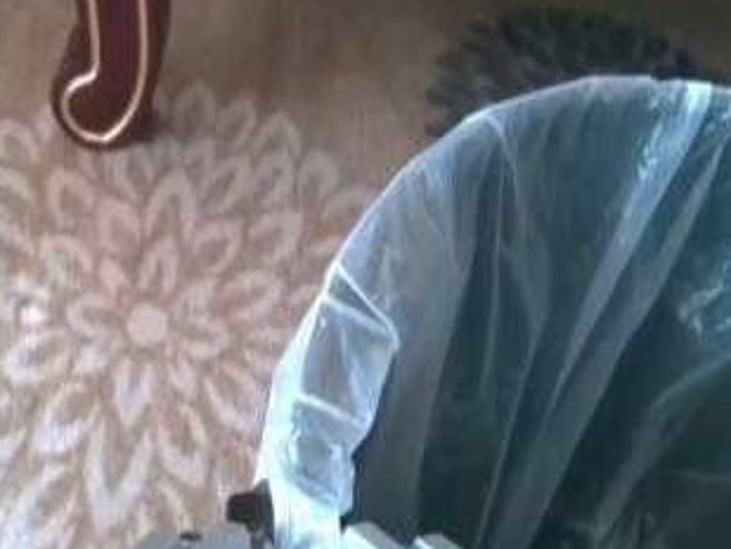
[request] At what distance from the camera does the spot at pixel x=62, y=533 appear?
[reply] 49.2 centimeters
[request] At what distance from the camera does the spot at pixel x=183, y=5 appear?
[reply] 80.8 centimeters
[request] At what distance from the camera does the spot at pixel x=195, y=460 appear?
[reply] 54.1 centimeters
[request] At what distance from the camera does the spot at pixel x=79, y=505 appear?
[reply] 50.4 centimeters
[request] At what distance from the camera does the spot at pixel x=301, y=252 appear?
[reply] 66.4 centimeters
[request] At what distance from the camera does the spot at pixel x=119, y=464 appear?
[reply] 52.6 centimeters
